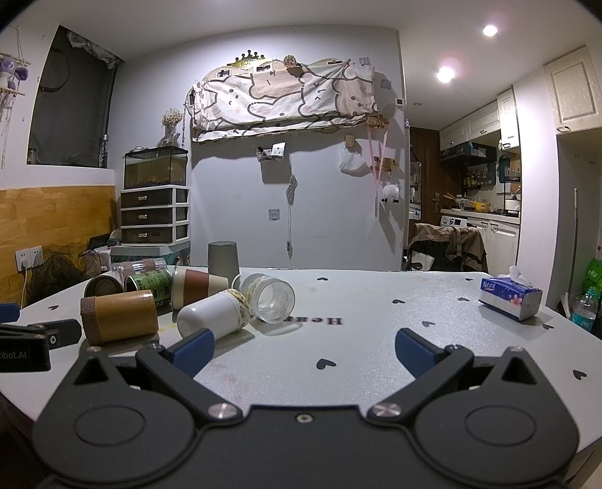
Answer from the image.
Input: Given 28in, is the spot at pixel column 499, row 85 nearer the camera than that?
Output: No.
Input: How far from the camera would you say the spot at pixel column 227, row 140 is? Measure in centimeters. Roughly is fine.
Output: 132cm.
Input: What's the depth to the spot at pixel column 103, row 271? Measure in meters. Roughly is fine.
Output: 1.11m.
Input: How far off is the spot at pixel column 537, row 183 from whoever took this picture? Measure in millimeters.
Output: 1374mm.
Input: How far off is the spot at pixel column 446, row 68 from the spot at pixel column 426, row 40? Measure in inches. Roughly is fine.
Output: 16in.
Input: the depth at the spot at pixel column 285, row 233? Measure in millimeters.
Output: 1409mm.
